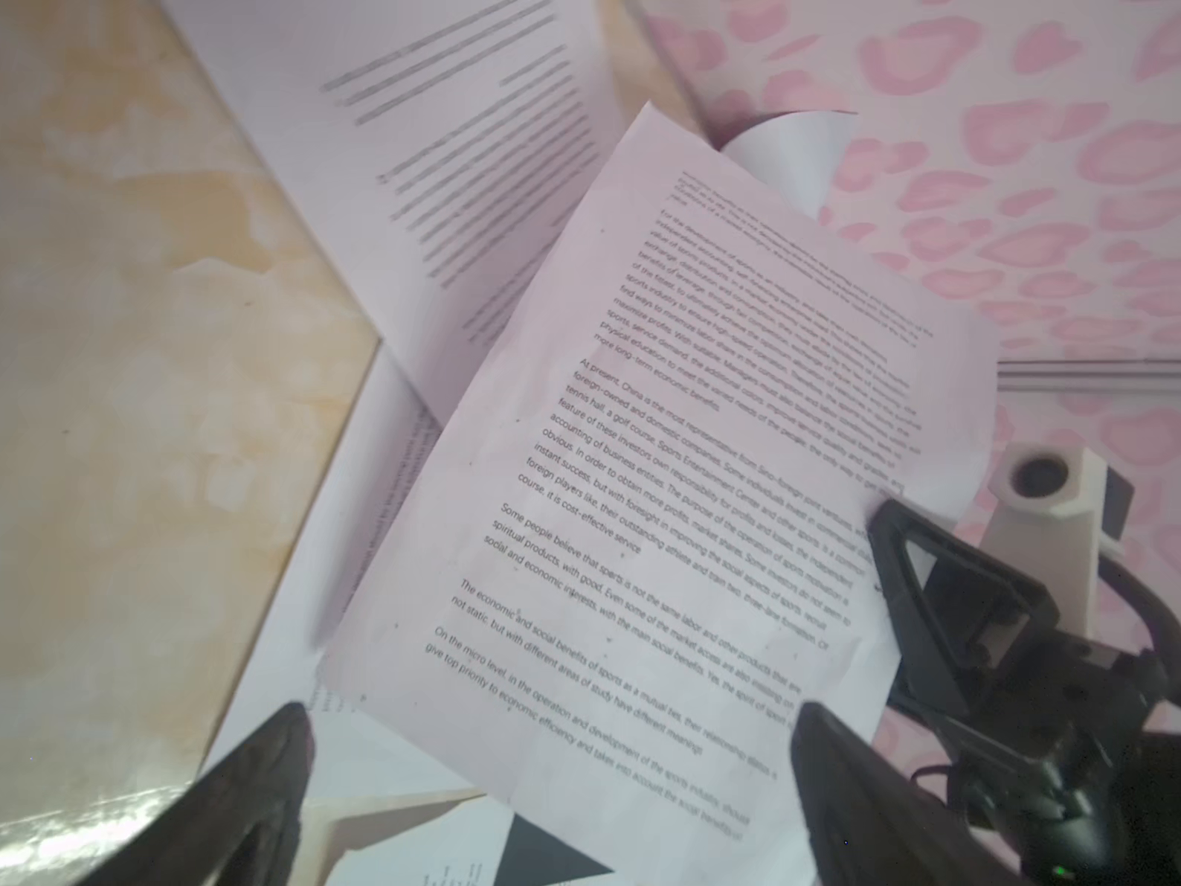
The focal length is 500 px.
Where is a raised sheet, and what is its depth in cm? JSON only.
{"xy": [663, 477], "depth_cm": 20.8}
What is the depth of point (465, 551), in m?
0.191
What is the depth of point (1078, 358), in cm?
63.7
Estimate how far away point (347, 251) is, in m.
0.193
